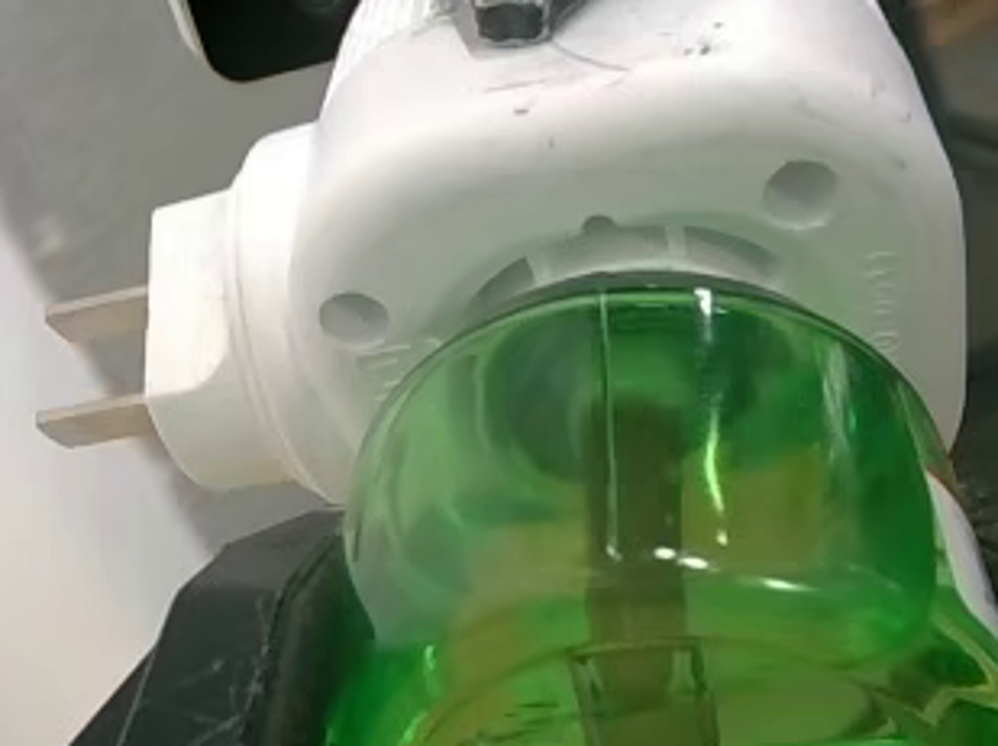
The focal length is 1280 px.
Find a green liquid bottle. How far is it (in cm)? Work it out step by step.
Position in the image: (679, 699)
Endpoints: (366, 616), (996, 616)
Span in the image = 996 - 366 = 630 px
True span: about 3.7 cm
Distance = focal length * true span / span in the image = 1280 * 3.7 / 630 = 7.5 cm
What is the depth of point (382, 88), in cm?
9.5
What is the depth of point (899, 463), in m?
0.079
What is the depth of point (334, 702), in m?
0.079
